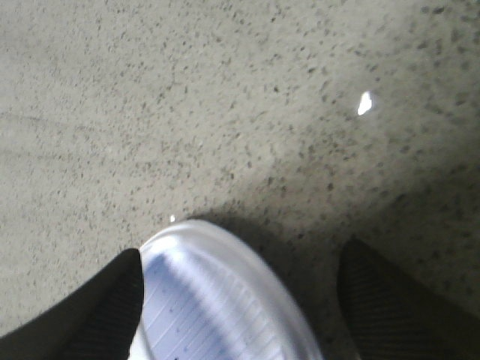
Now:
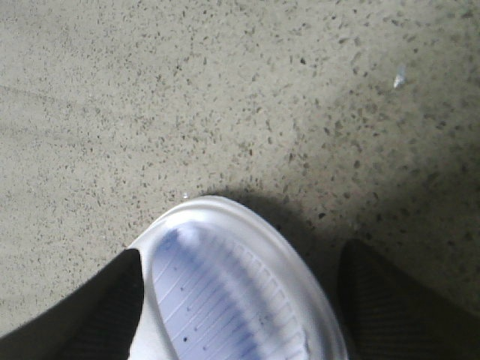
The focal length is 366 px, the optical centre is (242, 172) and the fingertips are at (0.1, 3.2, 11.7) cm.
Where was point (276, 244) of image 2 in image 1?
[256, 268]
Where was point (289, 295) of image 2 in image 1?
[269, 317]
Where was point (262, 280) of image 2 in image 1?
[243, 303]
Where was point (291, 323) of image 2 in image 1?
[271, 344]
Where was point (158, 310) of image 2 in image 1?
[146, 335]
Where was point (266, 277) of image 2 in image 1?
[247, 300]
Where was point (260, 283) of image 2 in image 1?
[242, 305]
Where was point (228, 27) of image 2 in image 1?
[206, 57]
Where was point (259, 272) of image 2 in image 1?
[240, 295]
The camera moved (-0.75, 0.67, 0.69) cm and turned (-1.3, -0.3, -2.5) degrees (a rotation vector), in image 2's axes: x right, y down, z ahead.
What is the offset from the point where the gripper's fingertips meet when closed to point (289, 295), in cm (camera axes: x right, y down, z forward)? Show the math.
In image 1: (269, 317)
Lens distortion: small
Corrected for the turn = (269, 317) rotated by (1.3, 0.3, 2.5) degrees = (265, 309)
Disparity in x = 265 − 289 = -24 px
Pixels from centre = 265 − 242 = 23 px
Depth = (focal length × move right − pixels from centre × move ahead) / disparity = (366 × (-0.75) − 23 × 0.69) / (-24) = (-274.5 − 15.87) / (-24) = -290.37 / (-24) = 12.1 cm
Right of the camera = (x − centre x) × depth / focal length = (289 − 242) × 12.1 / 366 = 1.6 cm
Down from the camera = (y − centre y) × depth / focal length = (295 − 172) × 12.1 / 366 = 4.1 cm
From the fingertips = (right, down, depth) − fingertips = (1.6, 4.1, 12.1) − (0.1, 3.2, 11.7) = (1.5, 0.9, 0.4) cm
Would the fingertips close on that exact spot? yes
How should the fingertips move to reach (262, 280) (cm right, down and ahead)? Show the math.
In image 1: (243, 303)
Lens distortion: small
Corrected for the turn = (243, 303) rotated by (1.3, 0.3, 2.5) degrees = (239, 294)
Disparity in x = 239 − 262 = -23 px
Pixels from centre = 239 − 242 = -3 px
Depth = (focal length × move right − pixels from centre × move ahead) / disparity = (366 × (-0.75) − (-3) × 0.69) / (-23) = (-274.5 − (-2.07)) / (-23) = -272.43 / (-23) = 11.8 cm
Right of the camera = (x − centre x) × depth / focal length = (262 − 242) × 11.8 / 366 = 0.6 cm
Down from the camera = (y − centre y) × depth / focal length = (280 − 172) × 11.8 / 366 = 3.5 cm
From the fingertips = (right, down, depth) − fingertips = (0.6, 3.5, 11.8) − (0.1, 3.2, 11.7) = (0.5, 0.3, 0.1) cm
Would the fingertips close on that exact spot? yes
